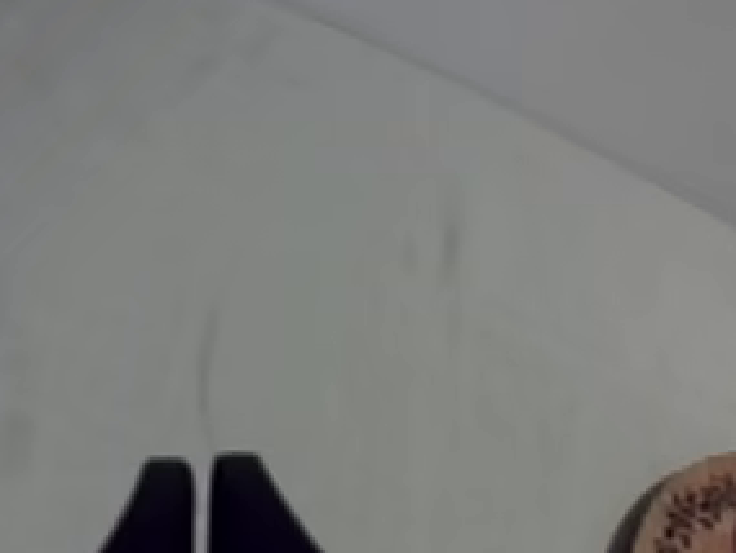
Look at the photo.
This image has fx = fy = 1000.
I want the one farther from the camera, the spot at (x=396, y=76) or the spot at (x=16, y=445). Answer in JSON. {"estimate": "spot at (x=396, y=76)"}
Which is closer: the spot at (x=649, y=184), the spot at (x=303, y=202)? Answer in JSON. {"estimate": "spot at (x=303, y=202)"}
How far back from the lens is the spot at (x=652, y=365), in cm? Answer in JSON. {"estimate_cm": 52.7}
